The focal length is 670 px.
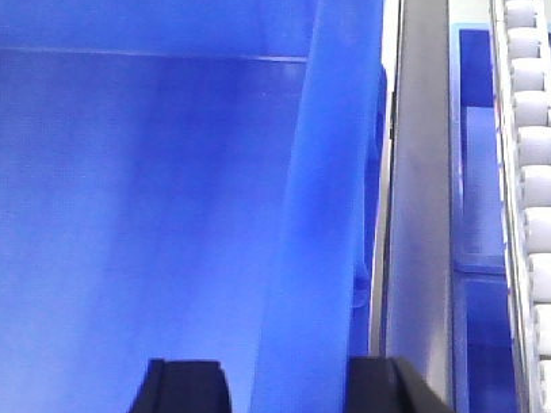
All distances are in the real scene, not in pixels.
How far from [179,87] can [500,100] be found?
289 millimetres

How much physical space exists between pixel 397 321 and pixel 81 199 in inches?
6.99

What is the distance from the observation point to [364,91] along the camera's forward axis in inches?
6.16

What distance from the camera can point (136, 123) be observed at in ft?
1.150

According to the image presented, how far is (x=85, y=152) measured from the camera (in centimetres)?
34.5

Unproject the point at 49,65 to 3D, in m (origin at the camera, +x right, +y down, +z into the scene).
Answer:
(-0.127, -0.079, 0.378)

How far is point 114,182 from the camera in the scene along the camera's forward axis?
334mm

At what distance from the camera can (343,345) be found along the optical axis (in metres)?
0.109

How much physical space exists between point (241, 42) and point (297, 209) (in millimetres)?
245

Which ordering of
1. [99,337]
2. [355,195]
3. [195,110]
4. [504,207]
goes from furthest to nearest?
1. [504,207]
2. [195,110]
3. [99,337]
4. [355,195]

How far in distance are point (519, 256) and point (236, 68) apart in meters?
0.219

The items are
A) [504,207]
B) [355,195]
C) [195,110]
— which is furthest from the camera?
[504,207]

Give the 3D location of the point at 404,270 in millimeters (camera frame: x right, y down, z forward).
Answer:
(73, 36, 382)

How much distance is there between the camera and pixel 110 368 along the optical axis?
0.284m

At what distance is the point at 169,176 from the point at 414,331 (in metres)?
0.154

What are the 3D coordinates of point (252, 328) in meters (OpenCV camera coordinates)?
(-0.010, 0.053, 0.292)

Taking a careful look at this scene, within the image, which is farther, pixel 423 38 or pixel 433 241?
pixel 423 38

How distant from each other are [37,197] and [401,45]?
26.9 cm

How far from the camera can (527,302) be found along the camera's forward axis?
1.354 ft

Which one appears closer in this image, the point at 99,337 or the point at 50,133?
the point at 99,337

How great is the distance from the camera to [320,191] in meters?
0.136

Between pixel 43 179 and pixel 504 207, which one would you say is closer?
pixel 43 179

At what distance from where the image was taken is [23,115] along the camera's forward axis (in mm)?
360
